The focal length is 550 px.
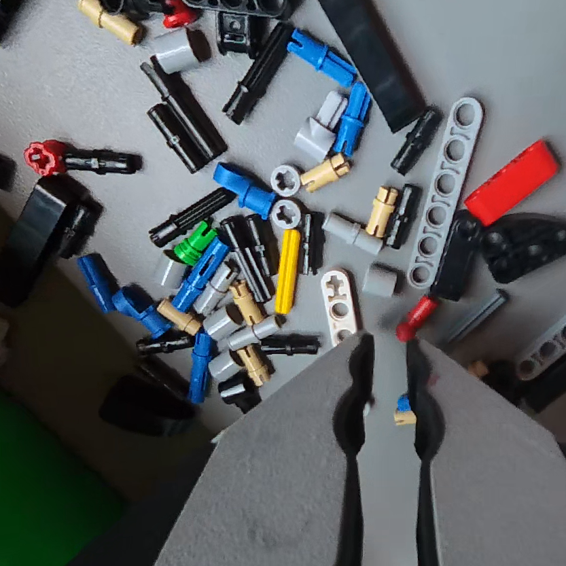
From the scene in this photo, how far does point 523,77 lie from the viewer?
0.438ft

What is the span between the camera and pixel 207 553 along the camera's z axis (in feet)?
0.239

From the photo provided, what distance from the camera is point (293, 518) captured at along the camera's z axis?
77 mm

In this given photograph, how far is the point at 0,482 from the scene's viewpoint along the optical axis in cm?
15.8

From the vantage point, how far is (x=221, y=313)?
15.9 cm
